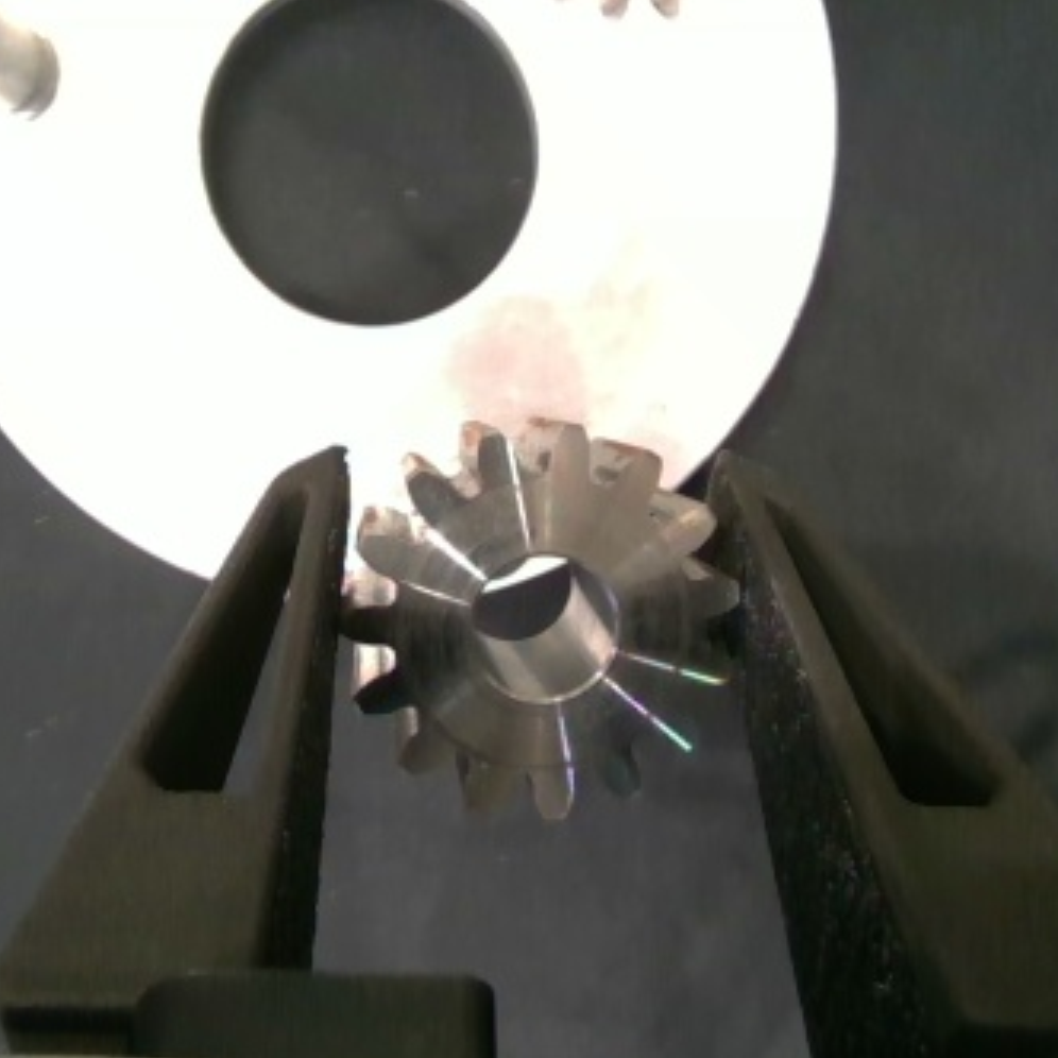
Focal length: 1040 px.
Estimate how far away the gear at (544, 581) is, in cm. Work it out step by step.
True size: about 4.0 cm
Endpoints: (512, 795), (569, 424)
Size in the image = sqrt((569 - 512)^2 + (795 - 424)^2) = 375 px
Distance from the camera = focal length * true size / size in the image = 1040 * 4.0 / 375 = 11.1 cm
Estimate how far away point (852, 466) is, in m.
0.169
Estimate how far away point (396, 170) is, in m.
0.156
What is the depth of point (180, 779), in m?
0.083
